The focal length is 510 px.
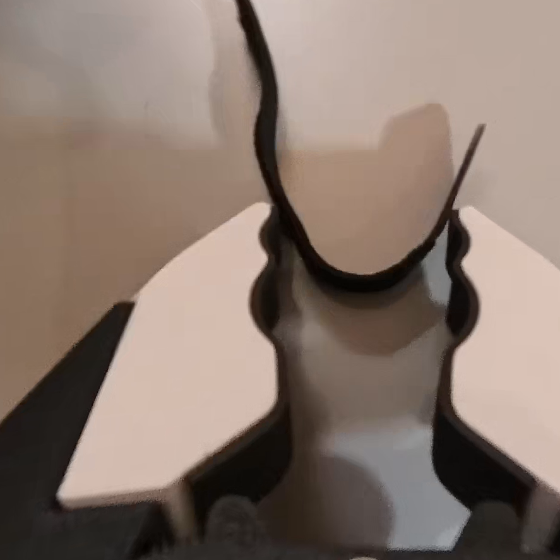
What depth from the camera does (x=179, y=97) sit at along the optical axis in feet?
0.516

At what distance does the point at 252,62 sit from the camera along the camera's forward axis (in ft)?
0.513

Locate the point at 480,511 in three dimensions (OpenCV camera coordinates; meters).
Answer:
(0.025, 0.027, 0.060)

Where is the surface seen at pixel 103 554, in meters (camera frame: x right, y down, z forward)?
(-0.018, 0.030, 0.064)

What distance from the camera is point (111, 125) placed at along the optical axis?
0.519 feet

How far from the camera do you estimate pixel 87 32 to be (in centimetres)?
16.2

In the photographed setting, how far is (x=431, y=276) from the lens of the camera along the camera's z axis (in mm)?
143

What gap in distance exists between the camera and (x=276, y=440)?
76 millimetres

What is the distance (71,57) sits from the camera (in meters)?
0.162

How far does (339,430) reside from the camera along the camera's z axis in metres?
0.141

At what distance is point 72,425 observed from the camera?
3.09 inches
